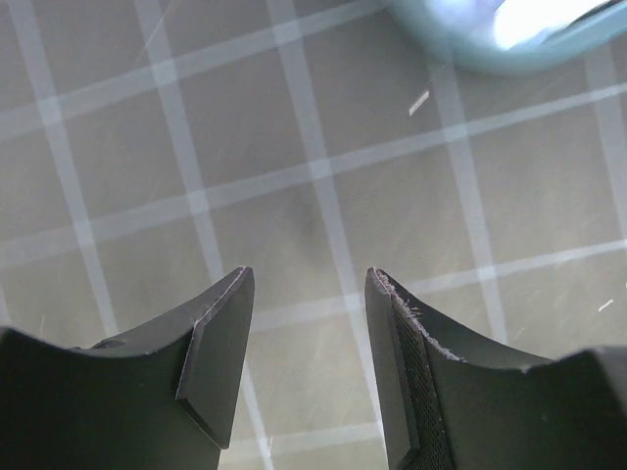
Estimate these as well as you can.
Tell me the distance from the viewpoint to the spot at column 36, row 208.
33.2cm
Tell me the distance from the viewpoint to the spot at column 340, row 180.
29.7cm
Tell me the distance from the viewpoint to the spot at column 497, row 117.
27.8cm
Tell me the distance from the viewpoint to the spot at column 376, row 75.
28.6cm
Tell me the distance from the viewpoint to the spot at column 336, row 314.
30.7cm
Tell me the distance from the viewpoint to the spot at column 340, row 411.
31.4cm
